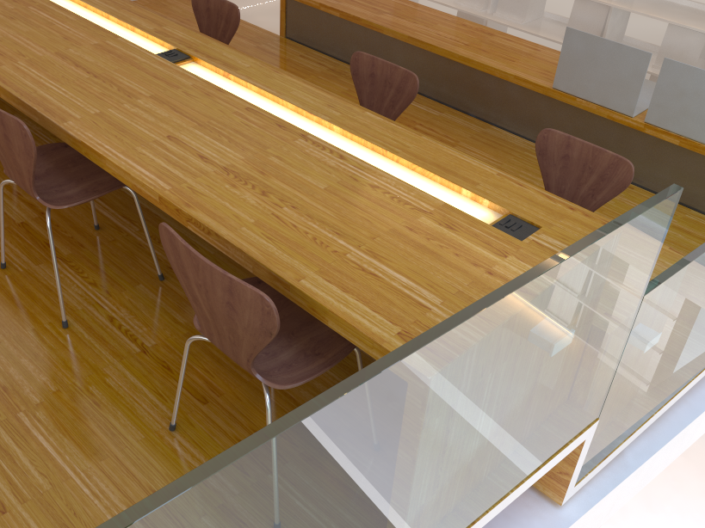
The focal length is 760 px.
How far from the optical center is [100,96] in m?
2.32

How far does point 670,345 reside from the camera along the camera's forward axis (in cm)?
236

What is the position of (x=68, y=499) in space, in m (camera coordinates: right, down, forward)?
(-0.70, 0.58, 1.87)

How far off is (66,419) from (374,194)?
1039mm

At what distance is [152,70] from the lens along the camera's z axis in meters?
2.50

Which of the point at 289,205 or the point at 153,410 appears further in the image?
the point at 153,410

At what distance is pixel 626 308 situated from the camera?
6.22 ft

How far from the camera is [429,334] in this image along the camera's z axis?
1.29 metres

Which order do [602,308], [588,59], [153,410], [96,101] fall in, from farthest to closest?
[588,59] → [96,101] → [153,410] → [602,308]

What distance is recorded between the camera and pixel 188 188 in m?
1.93

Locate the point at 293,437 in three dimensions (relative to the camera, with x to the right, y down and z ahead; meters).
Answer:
(-0.09, 0.26, 1.13)

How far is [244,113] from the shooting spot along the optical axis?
2.29 meters

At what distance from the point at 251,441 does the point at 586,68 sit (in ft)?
10.9

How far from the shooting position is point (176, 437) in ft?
6.73

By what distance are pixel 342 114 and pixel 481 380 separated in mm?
1106

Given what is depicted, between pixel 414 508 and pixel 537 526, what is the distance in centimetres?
92

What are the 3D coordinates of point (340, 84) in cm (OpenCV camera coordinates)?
(-8, -112, 475)

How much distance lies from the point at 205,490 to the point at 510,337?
704mm

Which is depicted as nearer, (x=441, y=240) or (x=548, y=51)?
(x=441, y=240)

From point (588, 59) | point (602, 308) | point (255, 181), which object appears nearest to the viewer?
point (602, 308)

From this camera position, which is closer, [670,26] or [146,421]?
[146,421]

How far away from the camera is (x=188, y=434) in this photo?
6.76 ft

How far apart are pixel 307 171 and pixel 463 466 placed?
2.81 feet
